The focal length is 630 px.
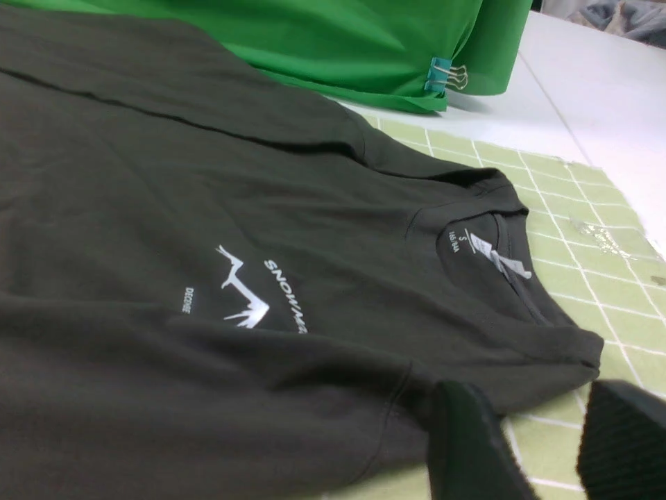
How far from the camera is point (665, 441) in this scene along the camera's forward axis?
9.4cm

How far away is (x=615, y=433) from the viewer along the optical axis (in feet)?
0.347

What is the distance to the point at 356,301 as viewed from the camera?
0.378 meters

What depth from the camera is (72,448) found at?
0.813ft

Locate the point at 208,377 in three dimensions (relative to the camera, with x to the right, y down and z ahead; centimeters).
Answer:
(-5.9, 6.0, 29.4)

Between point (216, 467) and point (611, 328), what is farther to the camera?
point (611, 328)

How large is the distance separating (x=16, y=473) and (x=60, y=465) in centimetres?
1.5

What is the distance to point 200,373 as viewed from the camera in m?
0.294

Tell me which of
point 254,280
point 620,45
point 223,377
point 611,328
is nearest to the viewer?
point 223,377

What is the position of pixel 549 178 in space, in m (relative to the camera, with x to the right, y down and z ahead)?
(0.206, -0.068, 0.613)

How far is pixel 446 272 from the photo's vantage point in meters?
0.434

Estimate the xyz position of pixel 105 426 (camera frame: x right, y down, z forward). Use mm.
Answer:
(-95, 74, 260)

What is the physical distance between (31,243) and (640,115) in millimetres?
817

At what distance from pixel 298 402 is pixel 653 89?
3.142 feet

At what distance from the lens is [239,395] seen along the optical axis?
0.294m

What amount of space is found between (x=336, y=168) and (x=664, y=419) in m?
0.429

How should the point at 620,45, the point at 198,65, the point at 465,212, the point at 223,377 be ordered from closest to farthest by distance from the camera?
1. the point at 223,377
2. the point at 465,212
3. the point at 198,65
4. the point at 620,45

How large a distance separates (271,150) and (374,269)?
0.522ft

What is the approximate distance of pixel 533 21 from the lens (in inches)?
48.75

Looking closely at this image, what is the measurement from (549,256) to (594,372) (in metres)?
0.132

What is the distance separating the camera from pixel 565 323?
42.0 cm

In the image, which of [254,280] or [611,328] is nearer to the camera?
[254,280]

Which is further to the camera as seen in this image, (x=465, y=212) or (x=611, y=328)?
(x=465, y=212)
